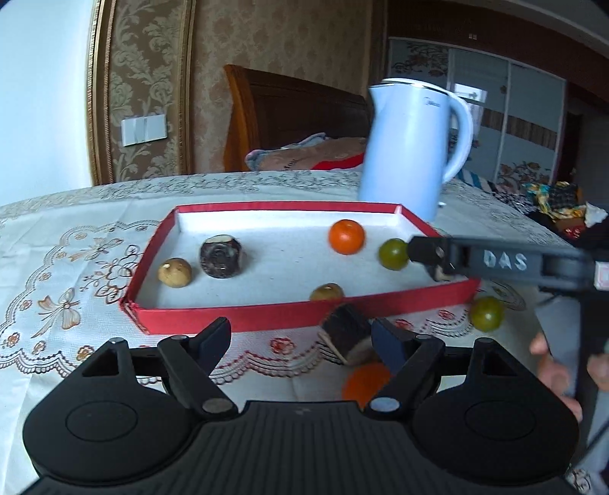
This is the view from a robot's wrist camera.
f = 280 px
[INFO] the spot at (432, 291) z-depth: 229 mm.
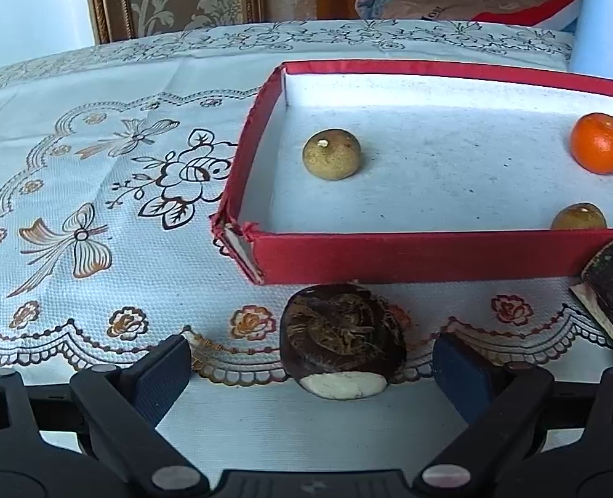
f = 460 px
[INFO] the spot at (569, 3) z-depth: 1409 mm.
